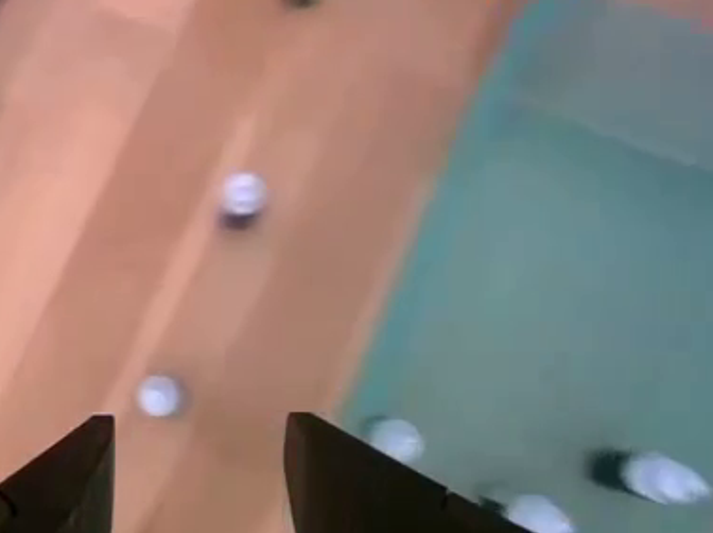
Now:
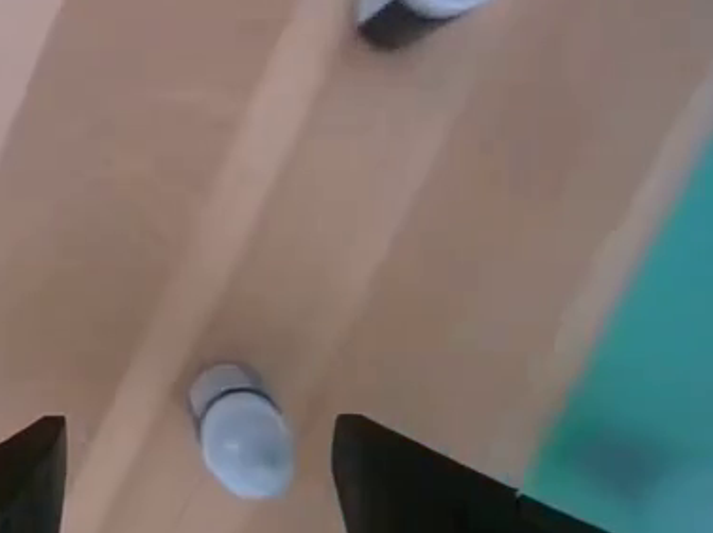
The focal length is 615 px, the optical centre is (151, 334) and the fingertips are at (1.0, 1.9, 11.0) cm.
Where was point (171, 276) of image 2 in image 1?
[137, 331]
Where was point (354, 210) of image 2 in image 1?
[227, 301]
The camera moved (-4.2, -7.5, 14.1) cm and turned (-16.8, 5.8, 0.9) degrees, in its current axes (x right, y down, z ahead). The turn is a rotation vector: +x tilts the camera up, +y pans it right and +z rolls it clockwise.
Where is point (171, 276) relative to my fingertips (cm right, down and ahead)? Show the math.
Match in image 1: (137, 331)
Lens distortion: small
Corrected for the turn = (137, 331) rotated by (16.8, -5.8, -0.9) degrees = (70, 145)
Shift in y = 145 - 276 = -131 px
Pixels from centre = 145 - 334 = -189 px
Depth = (focal length · move down - pixels from centre · move ahead) / shift = (615 · (-7.5) - (-189) · 14.1) / (-131) = (-4612.5 - (-2664.9)) / (-131) = -1947.6 / (-131) = 14.9 cm
Right of the camera = (x - centre x) · depth / focal length = (171 - 151) · 14.9 / 615 = 0.5 cm
Down from the camera = (y - centre y) · depth / focal length = (276 - 334) · 14.9 / 615 = -1.4 cm
Offset = (right, down, depth) - fingertips = (0.5, -1.4, 14.9) - (1.0, 1.9, 11.0) = (-0.5, -3.3, 3.9) cm
If I closed now, would that point be between the fingertips? no
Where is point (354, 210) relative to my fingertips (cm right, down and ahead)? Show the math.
Match in image 1: (227, 301)
Lens distortion: small
Corrected for the turn = (227, 301) rotated by (16.8, -5.8, -0.9) degrees = (165, 112)
Shift in x = 165 - 354 = -189 px
Pixels from centre = 165 - 151 = 14 px
Depth = (focal length · move right - pixels from centre · move ahead) / shift = (615 · (-4.2) - 14 · 14.1) / (-189) = (-2583 - 197.4) / (-189) = -2780.4 / (-189) = 14.7 cm
Right of the camera = (x - centre x) · depth / focal length = (354 - 151) · 14.7 / 615 = 4.9 cm
Down from the camera = (y - centre y) · depth / focal length = (210 - 334) · 14.7 / 615 = -3.0 cm
Offset = (right, down, depth) - fingertips = (4.9, -3.0, 14.7) - (1.0, 1.9, 11.0) = (3.9, -4.9, 3.7) cm
If I closed now, would that point be between the fingertips? no
